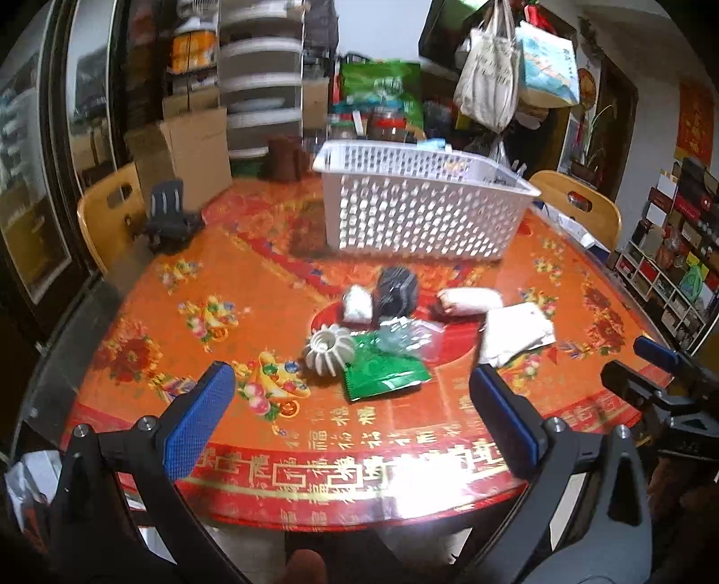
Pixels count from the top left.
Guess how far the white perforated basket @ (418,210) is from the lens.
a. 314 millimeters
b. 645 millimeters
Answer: a.
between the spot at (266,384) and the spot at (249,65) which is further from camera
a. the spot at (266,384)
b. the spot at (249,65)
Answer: b.
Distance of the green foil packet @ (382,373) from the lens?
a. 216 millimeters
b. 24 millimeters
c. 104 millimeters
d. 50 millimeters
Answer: a.
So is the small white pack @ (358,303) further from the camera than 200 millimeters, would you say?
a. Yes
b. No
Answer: a.
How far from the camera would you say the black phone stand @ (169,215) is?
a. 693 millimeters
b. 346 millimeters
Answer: b.
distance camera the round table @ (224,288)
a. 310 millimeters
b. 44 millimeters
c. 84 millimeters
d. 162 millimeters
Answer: a.
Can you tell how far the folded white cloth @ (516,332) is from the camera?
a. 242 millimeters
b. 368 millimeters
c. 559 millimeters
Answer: a.
